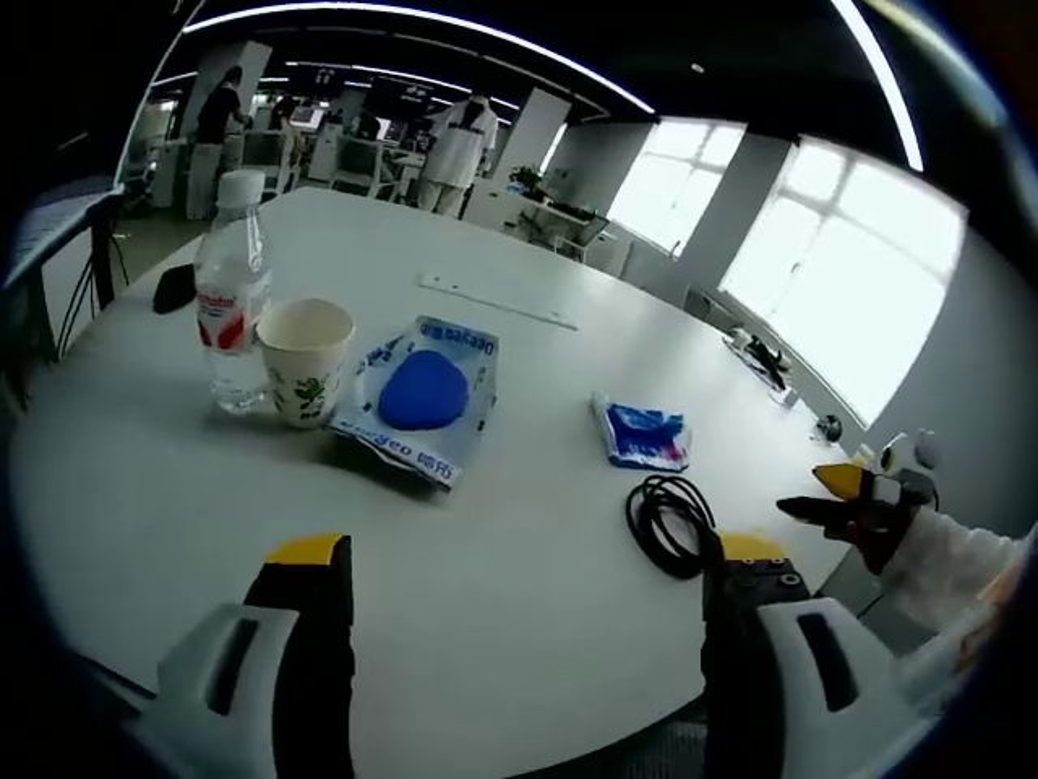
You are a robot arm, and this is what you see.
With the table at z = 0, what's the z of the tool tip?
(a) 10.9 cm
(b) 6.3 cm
(a) 10.9 cm
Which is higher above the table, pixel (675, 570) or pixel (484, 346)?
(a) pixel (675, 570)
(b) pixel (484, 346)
(b) pixel (484, 346)
